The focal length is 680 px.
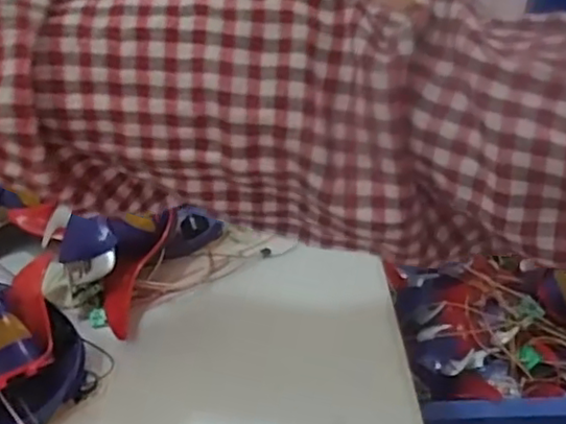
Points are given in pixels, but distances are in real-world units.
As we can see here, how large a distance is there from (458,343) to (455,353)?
1.1 centimetres

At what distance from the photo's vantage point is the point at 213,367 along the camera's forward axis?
464 millimetres

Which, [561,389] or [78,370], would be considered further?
[561,389]

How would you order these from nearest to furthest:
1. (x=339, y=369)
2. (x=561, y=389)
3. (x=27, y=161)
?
(x=27, y=161)
(x=339, y=369)
(x=561, y=389)

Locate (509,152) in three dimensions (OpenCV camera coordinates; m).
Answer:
(0.079, -0.021, 0.241)

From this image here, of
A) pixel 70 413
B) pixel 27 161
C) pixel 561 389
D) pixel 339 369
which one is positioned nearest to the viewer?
pixel 27 161

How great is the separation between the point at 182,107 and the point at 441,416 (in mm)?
447

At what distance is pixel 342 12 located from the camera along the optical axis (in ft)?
0.886

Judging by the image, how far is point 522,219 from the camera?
0.252 meters

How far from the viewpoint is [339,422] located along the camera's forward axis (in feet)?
1.442

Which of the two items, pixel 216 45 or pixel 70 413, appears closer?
pixel 216 45

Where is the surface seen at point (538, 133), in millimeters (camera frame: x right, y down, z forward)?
(87, -27, 237)

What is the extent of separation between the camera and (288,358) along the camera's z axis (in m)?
0.474

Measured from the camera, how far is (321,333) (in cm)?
49.3

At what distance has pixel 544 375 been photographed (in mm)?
657

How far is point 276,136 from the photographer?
268mm

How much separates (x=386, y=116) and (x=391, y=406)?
0.252 m

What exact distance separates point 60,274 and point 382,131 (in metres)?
0.329

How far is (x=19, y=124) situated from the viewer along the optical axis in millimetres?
250

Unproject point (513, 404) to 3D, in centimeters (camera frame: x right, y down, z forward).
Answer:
(20.4, 17.1, 61.5)

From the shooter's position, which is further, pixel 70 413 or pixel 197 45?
pixel 70 413

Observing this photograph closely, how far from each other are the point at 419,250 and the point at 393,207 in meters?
0.034

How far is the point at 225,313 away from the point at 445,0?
29.4cm
